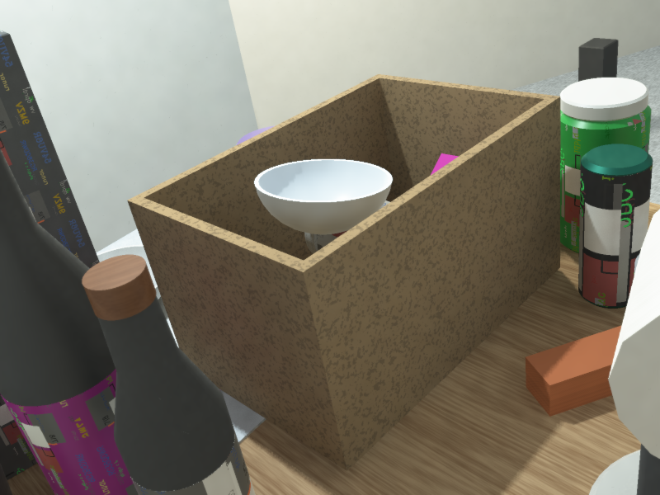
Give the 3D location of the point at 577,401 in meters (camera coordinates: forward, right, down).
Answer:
(0.511, 0.181, 0.113)

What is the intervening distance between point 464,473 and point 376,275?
0.151 m

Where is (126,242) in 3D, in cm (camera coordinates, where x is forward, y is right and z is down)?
(85.6, -24.9, -0.6)

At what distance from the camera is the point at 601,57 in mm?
2488

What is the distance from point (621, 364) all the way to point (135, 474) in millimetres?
242

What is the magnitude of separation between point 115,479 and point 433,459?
0.216m

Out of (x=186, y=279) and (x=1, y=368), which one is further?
(x=186, y=279)

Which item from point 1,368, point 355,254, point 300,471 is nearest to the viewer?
point 1,368

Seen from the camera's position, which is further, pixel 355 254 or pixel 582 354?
pixel 582 354

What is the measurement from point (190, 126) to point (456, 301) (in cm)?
73.6

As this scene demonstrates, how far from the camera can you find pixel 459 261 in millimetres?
532

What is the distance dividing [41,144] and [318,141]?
10.40 inches

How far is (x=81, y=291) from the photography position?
377 mm

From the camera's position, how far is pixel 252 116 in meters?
1.235

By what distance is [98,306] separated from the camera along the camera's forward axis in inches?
12.59

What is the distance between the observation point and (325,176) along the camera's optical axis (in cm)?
59.5

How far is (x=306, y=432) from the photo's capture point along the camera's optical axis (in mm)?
513

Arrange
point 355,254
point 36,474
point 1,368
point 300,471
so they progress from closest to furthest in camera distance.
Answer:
point 1,368 < point 355,254 < point 300,471 < point 36,474

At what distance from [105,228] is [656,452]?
94.7cm

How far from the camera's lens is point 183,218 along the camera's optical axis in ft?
1.634

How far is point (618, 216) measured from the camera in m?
0.552

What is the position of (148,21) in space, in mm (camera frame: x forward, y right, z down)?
(1054, -274, -342)
